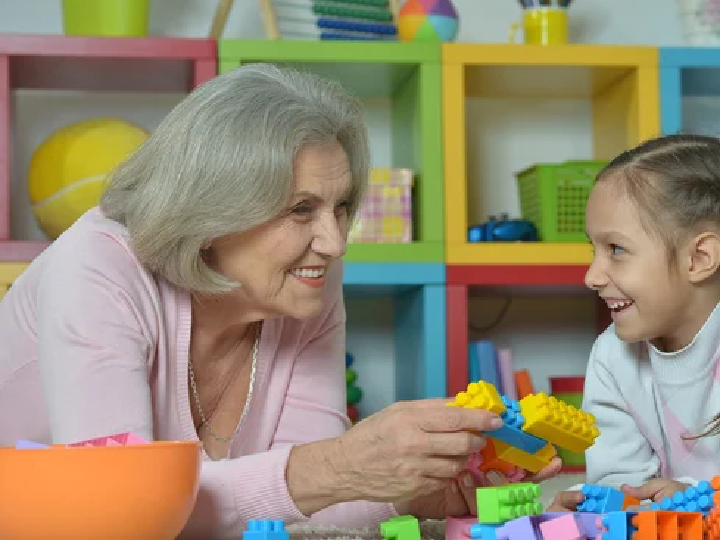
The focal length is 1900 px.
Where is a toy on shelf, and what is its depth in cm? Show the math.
Location: (77, 168)
Edges: (36, 217), (121, 119)
Apparent size = sqrt((121 - 36)^2 + (217 - 119)^2) = 130 px
Real size ≈ 20.4 cm
Distance = focal length * real size / apparent size = 1900 * 20.4 / 130 = 298.2 cm
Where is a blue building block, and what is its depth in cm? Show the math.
Location: (689, 499)
Edges: (650, 508), (713, 493)
Apparent size = sqrt((713 - 650)^2 + (508 - 493)^2) = 65 px
Real size ≈ 6.5 cm
Distance = focal length * real size / apparent size = 1900 * 6.5 / 65 = 190.0 cm
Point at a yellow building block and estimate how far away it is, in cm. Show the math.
Location: (558, 423)
Edges: (519, 402), (594, 440)
Apparent size = sqrt((594 - 519)^2 + (440 - 402)^2) = 84 px
Real size ≈ 8.4 cm
Distance = focal length * real size / apparent size = 1900 * 8.4 / 84 = 190.0 cm
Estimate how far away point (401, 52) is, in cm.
309.0
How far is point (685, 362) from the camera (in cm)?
223.5
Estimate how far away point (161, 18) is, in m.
3.270
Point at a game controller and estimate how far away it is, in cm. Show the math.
Location: (504, 230)
Edges: (467, 233), (536, 230)
Apparent size = sqrt((536 - 467)^2 + (233 - 230)^2) = 69 px
Real size ≈ 11.4 cm
Distance = focal length * real size / apparent size = 1900 * 11.4 / 69 = 313.9 cm
